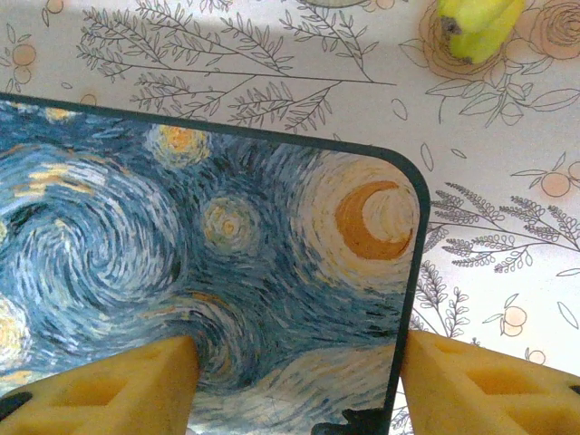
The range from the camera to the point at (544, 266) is 6.0in.
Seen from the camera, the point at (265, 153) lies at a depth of 3.5in.
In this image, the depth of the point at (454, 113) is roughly 6.2in.
